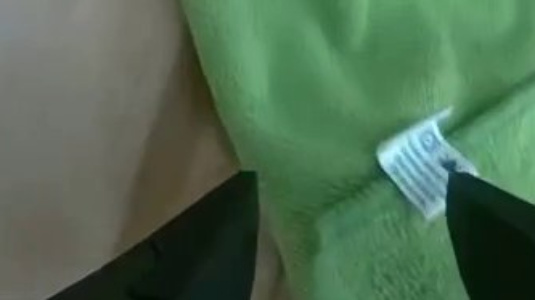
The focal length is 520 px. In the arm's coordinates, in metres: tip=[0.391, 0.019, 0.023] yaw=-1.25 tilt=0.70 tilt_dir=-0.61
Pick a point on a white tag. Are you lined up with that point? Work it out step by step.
White tag: at (420, 162)
Spot straight below the gripper: (341, 190)
Offset right in the picture: about 0.020 m
Offset up in the picture: about 0.005 m
Picture right, in the arm's axes = (cos(yaw), sin(yaw)) = (cos(-1.25), sin(-1.25)) = (0.315, -0.949)
Picture up, in the arm's axes = (-sin(yaw), cos(yaw)) = (0.949, 0.315)
Move = offset right * picture right + offset up * picture up = 0.020 * (0.315, -0.949) + 0.005 * (0.949, 0.315) = (0.011, -0.017) m
New position = tip + move = (0.391, 0.019) + (0.011, -0.017) = (0.402, 0.002) m
Length of the move = sqrt(0.011^2 + (-0.017)^2) = 0.02025 m
Lined up (within 0.02 m)? 0.02025 >= 0.02, so no
